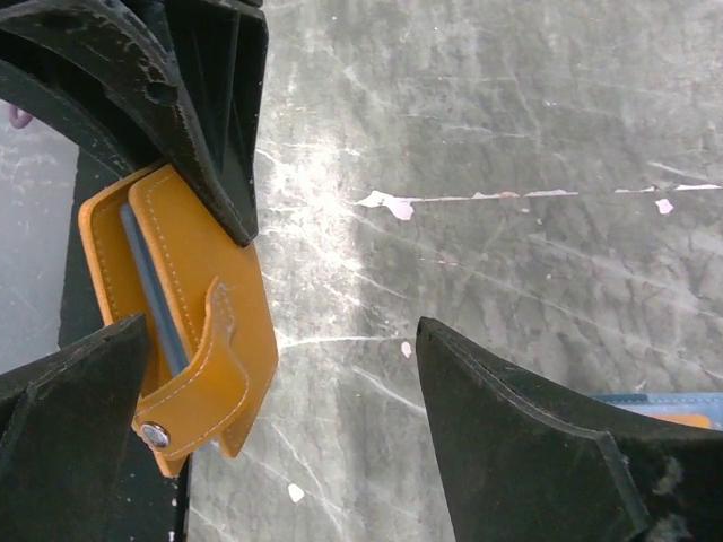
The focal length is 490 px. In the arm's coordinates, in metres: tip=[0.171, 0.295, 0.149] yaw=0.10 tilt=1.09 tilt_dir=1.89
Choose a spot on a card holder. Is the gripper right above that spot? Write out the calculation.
Card holder: at (188, 281)
Spot straight below the gripper: (386, 340)
Error right in the image ≈ -0.026 m
Error up in the image ≈ 0.015 m
Image right, in the arm's axes = (cos(yaw), sin(yaw)) = (cos(0.10), sin(0.10)) = (0.995, 0.100)
Image up, in the arm's axes = (-sin(yaw), cos(yaw)) = (-0.100, 0.995)
Move = error right × image right + error up × image up = -0.026 × (0.995, 0.100) + 0.015 × (-0.100, 0.995) = (-0.027, 0.012) m
New position = tip + move = (0.171, 0.295) + (-0.027, 0.012) = (0.144, 0.307) m
Distance to move = √((-0.027)² + 0.012²) = 0.030 m
Lined up (within 0.02 m)? 0.030 ≥ 0.02, so no
